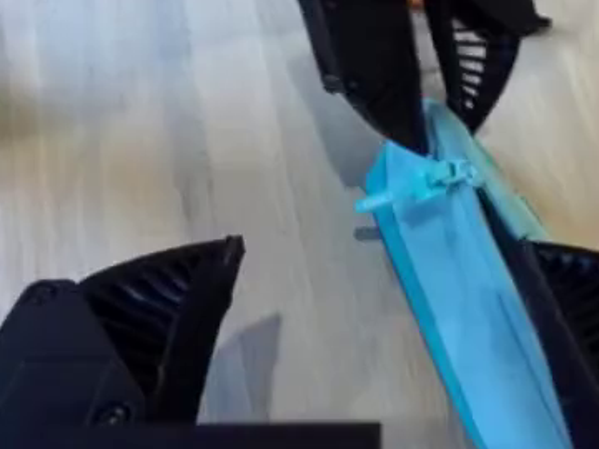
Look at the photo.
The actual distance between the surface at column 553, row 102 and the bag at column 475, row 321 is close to 17 cm.
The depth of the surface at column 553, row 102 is 38 cm.
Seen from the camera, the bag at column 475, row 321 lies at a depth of 31 cm.
